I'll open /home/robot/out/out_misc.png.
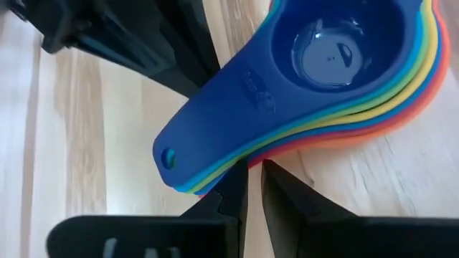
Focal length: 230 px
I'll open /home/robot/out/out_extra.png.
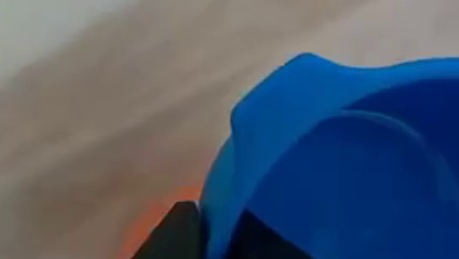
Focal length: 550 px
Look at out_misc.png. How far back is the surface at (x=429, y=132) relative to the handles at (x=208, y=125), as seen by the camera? Just about 3.1 cm.
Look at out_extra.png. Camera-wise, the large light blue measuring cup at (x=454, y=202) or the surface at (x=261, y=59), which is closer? The large light blue measuring cup at (x=454, y=202) is closer to the camera.
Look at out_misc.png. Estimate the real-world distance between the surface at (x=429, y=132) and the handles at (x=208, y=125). I'd say 13.1 cm.
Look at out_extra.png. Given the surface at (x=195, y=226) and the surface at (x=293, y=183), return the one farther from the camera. My answer is the surface at (x=293, y=183).
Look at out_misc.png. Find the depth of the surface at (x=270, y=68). 9.5 cm or so.
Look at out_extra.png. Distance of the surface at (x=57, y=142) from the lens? Depth: 19.0 cm.
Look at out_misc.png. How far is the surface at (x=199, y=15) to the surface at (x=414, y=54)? About 8.7 cm.
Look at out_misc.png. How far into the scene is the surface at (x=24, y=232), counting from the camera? Roughly 21.8 cm.
